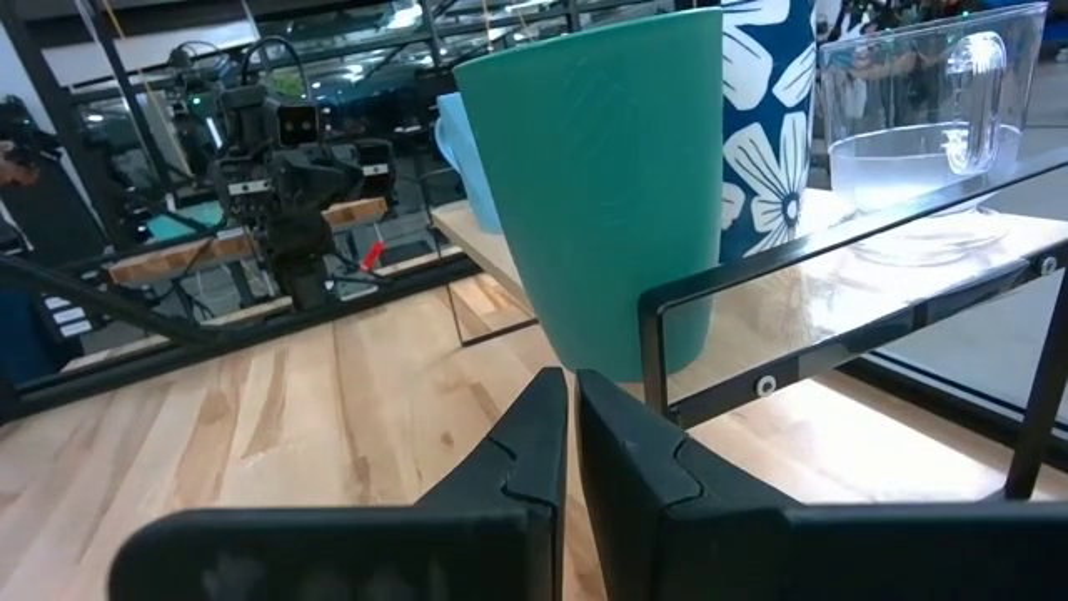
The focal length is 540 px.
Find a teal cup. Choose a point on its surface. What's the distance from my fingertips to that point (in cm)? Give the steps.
Where the fingertips would meet: at (584, 392), depth ≈ 10.9 cm
Teal cup: at (594, 102), depth ≈ 13.3 cm
Ahead = object depth - fingertip depth = 13.3 - 10.9 = 2.4 cm
Right of the fingertips ≈ 0.5 cm
Down from the fingertips ≈ -6.7 cm
Straight-line distance = sqrt(ahead^2 + right^2 + down^2) = sqrt(2.4^2 + 0.5^2 + (-6.7)^2) = 7.1 cm
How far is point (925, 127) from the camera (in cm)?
19.8
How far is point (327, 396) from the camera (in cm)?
52.1
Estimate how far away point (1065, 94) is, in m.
2.958
